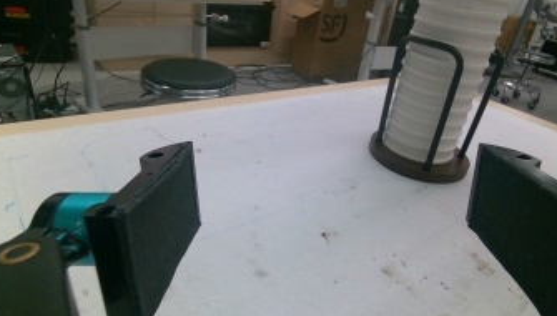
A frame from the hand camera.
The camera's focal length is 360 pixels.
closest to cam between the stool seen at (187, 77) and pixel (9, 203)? Going with pixel (9, 203).
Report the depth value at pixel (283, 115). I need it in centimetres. 45.6 cm from the camera.
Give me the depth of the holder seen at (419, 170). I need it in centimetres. Depth: 34.7 cm.
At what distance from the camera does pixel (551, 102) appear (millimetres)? About 3009 mm from the camera.
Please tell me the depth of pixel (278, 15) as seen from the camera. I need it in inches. It's 110.9 in away.
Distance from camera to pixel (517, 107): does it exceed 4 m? No
